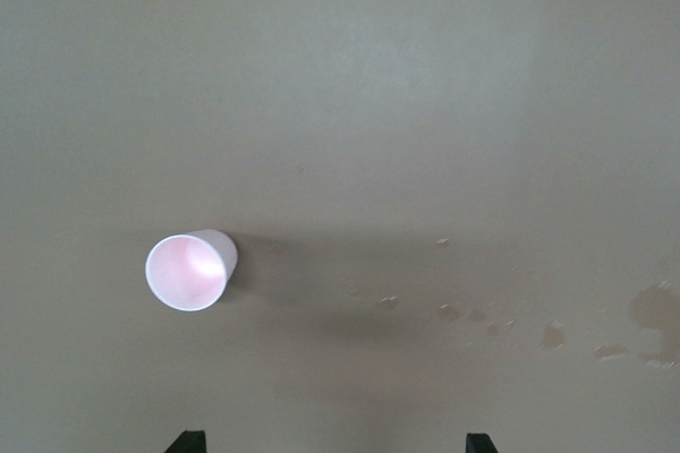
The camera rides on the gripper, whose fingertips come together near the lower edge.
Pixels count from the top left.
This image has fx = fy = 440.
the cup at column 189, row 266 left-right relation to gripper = left
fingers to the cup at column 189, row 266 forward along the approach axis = 12.9 in
